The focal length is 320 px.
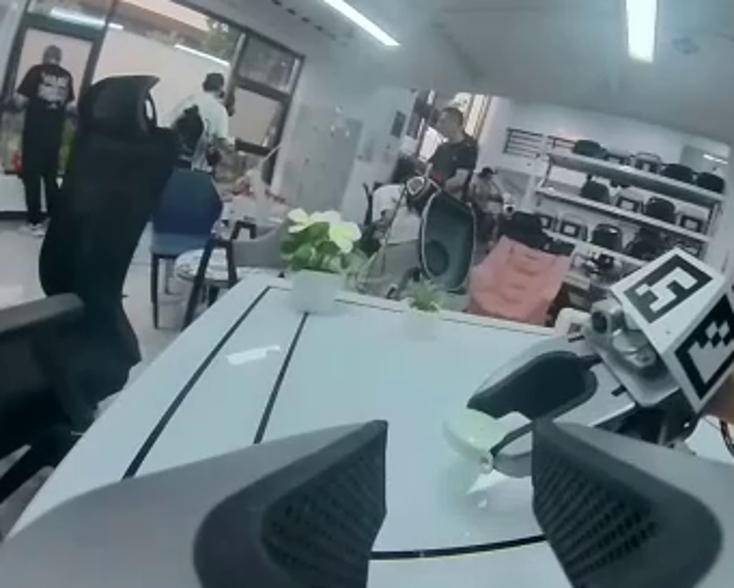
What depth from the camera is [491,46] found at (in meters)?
2.841

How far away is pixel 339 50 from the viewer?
420.7cm

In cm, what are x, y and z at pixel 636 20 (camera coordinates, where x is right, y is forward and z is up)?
(157.0, 116.8, 174.8)

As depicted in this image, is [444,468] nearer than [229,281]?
Yes

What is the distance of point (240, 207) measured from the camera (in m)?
3.982

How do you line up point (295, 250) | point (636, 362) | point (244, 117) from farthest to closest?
point (244, 117)
point (295, 250)
point (636, 362)

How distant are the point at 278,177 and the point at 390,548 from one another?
4928 mm

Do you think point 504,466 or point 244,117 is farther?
point 244,117

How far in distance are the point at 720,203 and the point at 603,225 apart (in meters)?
1.249

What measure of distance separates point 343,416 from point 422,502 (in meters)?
0.111

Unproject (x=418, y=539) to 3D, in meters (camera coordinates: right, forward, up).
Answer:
(0.026, 0.193, -0.166)

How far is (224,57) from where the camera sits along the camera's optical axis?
3.507 metres

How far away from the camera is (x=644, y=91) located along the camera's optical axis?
2.212 meters

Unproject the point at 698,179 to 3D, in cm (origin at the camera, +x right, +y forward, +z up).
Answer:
(313.3, 198.1, 109.9)

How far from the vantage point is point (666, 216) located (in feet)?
7.330

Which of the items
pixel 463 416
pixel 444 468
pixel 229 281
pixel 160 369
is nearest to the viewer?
pixel 463 416

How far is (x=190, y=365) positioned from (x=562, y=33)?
3540mm

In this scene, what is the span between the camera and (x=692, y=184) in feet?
6.596

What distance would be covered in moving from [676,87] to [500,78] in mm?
2230

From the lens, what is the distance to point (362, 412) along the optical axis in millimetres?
315

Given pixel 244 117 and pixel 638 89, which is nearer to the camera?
pixel 638 89

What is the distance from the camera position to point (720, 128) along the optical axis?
1.850 meters

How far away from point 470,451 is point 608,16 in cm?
317.7
